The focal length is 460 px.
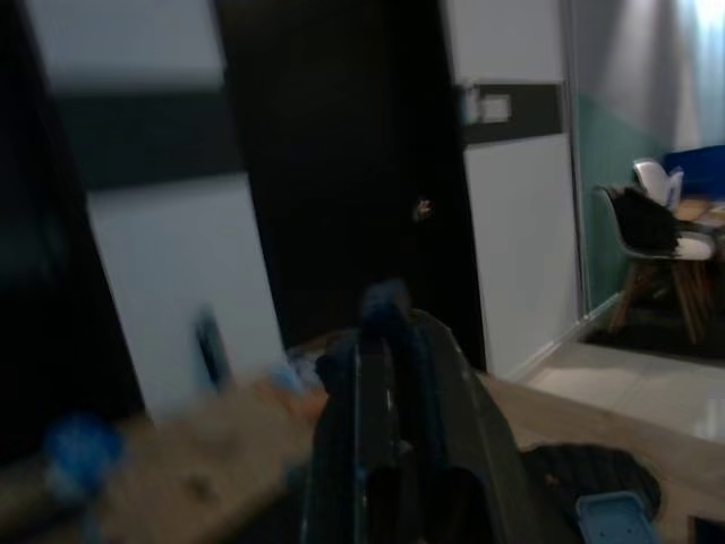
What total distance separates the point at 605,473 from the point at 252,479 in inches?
13.67

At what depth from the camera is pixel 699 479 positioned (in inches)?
14.45

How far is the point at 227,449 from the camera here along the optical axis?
56.0 centimetres

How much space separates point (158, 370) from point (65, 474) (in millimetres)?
410

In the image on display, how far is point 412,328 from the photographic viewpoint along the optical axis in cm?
9.0

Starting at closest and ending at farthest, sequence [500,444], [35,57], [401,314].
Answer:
1. [500,444]
2. [401,314]
3. [35,57]

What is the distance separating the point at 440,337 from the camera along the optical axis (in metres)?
0.090

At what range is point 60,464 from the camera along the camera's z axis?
506mm

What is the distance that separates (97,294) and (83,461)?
1.356 ft

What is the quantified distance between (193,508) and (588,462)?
38.5 centimetres

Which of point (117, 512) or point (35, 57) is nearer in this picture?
point (117, 512)

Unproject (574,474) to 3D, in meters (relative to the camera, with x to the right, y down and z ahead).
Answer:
(0.177, 0.171, 0.370)

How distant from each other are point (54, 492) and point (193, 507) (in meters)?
0.171

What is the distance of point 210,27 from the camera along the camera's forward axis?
940mm

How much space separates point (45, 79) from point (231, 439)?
70.7 centimetres

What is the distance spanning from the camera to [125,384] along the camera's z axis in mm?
876

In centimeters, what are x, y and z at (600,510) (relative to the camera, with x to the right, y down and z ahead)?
(17.4, 17.5, 32.2)

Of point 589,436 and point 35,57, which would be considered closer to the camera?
point 589,436

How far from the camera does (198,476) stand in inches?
20.16

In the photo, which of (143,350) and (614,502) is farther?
(143,350)

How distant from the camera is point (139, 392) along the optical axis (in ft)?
2.918

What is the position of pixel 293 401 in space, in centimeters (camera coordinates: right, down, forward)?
(-9.4, 19.0, 63.9)

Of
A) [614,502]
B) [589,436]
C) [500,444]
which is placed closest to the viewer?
[500,444]
